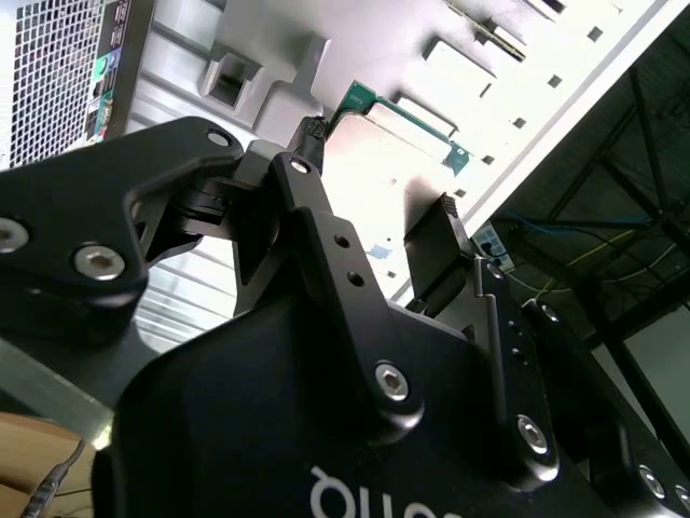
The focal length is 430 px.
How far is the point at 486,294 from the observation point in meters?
0.112

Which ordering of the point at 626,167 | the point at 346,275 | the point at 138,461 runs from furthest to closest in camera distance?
the point at 626,167, the point at 346,275, the point at 138,461

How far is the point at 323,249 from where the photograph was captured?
85 mm

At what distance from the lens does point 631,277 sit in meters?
1.502

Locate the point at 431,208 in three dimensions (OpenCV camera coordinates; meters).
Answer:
(0.032, -0.018, 0.155)

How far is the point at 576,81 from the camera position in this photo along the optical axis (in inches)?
13.33

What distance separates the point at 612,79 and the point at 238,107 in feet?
0.961

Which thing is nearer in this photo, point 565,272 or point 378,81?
point 378,81

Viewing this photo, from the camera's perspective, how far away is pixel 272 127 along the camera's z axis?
0.219 meters

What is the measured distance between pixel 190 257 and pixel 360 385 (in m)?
0.433

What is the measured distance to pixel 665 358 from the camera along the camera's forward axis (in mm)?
1154

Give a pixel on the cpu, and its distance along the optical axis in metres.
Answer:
(405, 130), 0.139 metres

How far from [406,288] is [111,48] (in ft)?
1.162

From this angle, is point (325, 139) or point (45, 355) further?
point (325, 139)

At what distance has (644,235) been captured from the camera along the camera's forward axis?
1393 mm

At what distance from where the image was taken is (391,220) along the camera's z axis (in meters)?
0.157

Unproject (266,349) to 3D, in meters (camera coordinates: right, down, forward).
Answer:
(-0.013, 0.015, 0.071)

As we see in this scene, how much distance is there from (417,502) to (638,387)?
139.4 centimetres
